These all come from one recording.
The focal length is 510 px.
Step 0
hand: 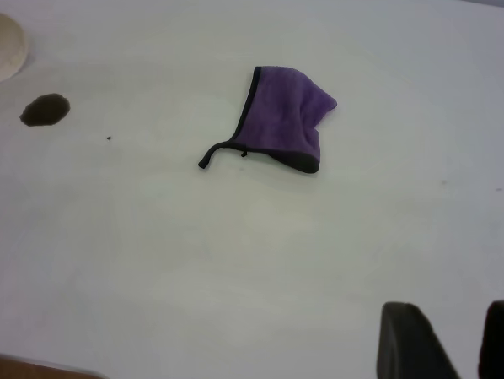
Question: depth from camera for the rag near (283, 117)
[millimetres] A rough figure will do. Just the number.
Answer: 573

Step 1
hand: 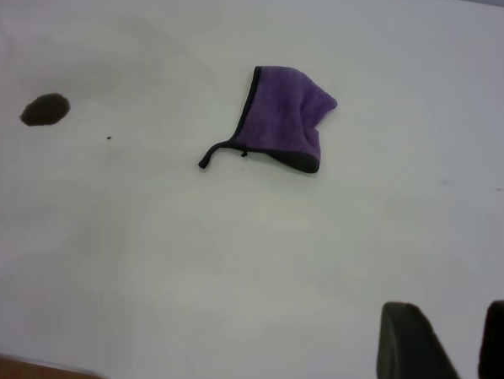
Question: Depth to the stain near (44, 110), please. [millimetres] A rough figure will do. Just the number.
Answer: 581

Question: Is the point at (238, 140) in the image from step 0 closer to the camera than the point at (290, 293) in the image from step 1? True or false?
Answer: False

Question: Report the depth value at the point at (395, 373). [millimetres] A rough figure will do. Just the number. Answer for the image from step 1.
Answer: 95

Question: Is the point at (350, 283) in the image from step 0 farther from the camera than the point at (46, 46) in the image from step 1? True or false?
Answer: False

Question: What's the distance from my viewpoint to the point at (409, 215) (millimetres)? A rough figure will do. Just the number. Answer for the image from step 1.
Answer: 539

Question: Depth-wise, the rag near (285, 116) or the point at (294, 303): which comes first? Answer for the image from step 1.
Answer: point at (294, 303)

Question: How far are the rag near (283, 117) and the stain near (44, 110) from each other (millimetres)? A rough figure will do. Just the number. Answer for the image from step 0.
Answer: 269

